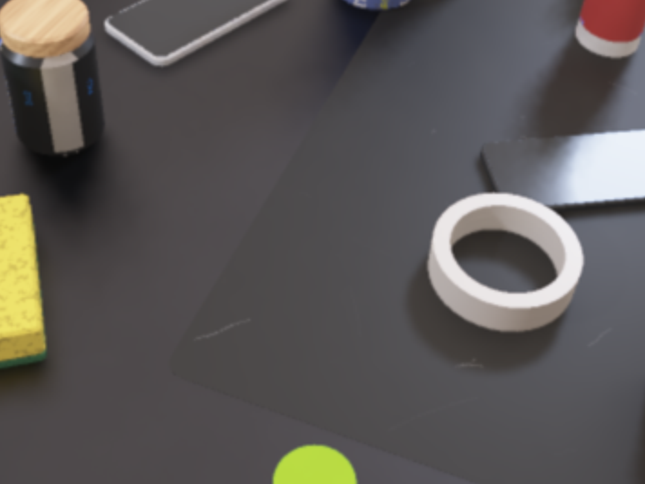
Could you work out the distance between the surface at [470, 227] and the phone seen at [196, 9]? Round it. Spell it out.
Thirty centimetres
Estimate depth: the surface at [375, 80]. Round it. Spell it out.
Eighty-one centimetres
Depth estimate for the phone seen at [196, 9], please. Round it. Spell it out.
Eighty-four centimetres
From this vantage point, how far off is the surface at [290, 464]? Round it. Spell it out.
Thirty-nine centimetres
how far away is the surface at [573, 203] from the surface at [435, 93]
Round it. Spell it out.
Fifteen centimetres
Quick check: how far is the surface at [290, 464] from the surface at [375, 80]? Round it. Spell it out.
Forty-seven centimetres
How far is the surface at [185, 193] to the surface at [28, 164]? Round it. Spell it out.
Eleven centimetres
